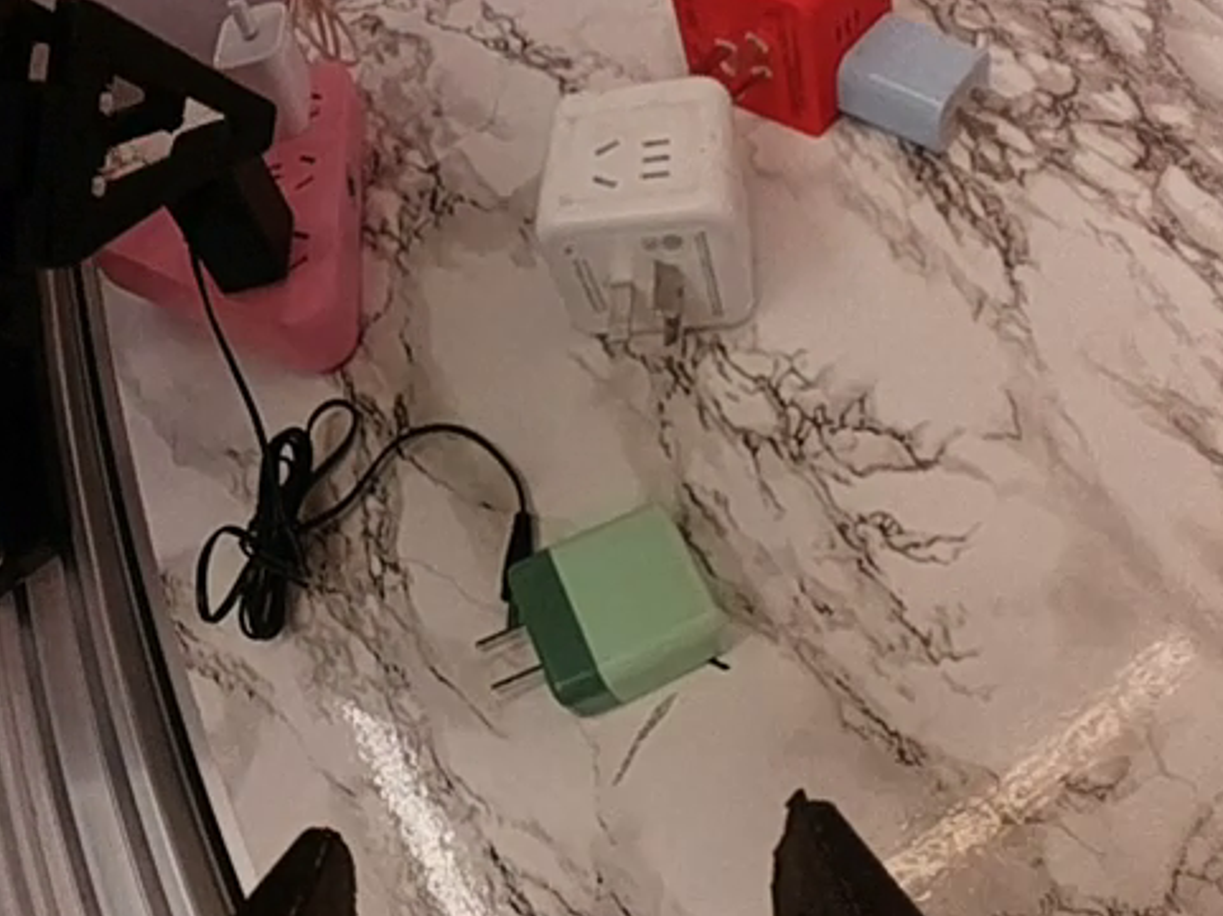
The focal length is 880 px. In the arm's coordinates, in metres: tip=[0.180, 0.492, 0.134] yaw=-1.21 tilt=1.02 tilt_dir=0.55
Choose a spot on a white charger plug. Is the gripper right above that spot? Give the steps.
White charger plug: pixel (642, 207)
Spot straight below the gripper: (690, 879)
Gap right in the image ≈ 0.009 m, ignoring height (the point only appears left of the landing spot because of the viewpoint)
Gap up in the image ≈ 0.162 m
Image right, in the arm's axes = (cos(yaw), sin(yaw)) = (cos(-1.21), sin(-1.21)) = (0.353, -0.936)
Image up, in the arm's axes = (-sin(yaw), cos(yaw)) = (0.936, 0.353)
Move = gap right · image right + gap up · image up = 0.009 · (0.353, -0.936) + 0.162 · (0.936, 0.353) = (0.155, 0.049) m
Target = tip + move = (0.180, 0.492) + (0.155, 0.049) = (0.335, 0.541) m
Distance to move = √(0.155² + 0.049²) = 0.163 m
Lined up (within 0.02 m)? 0.163 ≥ 0.02, so no
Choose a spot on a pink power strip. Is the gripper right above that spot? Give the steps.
Pink power strip: pixel (301, 321)
Spot straight below the gripper: (690, 879)
Gap right in the image ≈ -0.112 m
Gap up in the image ≈ 0.174 m
Image right, in the arm's axes = (cos(yaw), sin(yaw)) = (cos(-1.21), sin(-1.21)) = (0.353, -0.936)
Image up, in the arm's axes = (-sin(yaw), cos(yaw)) = (0.936, 0.353)
Move = gap right · image right + gap up · image up = -0.112 · (0.353, -0.936) + 0.174 · (0.936, 0.353) = (0.123, 0.166) m
Target = tip + move = (0.180, 0.492) + (0.123, 0.166) = (0.303, 0.658) m
Distance to move = √(0.123² + 0.166²) = 0.207 m
Lined up (within 0.02 m)? 0.207 ≥ 0.02, so no
